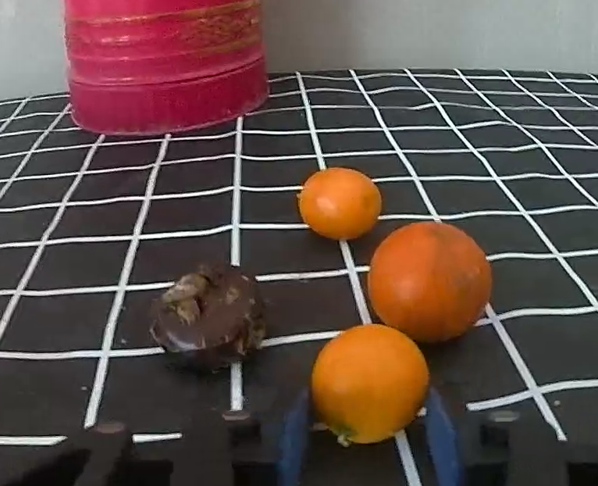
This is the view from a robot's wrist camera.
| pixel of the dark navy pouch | no dark navy pouch in view |
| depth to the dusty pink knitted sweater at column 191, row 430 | not visible |
